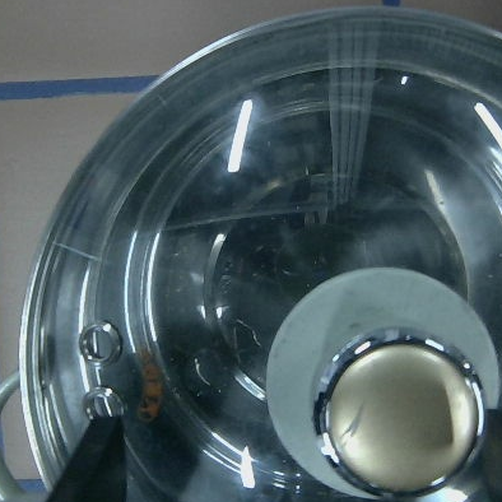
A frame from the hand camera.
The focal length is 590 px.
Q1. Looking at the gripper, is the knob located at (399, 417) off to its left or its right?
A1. Right for the knob located at (399, 417).

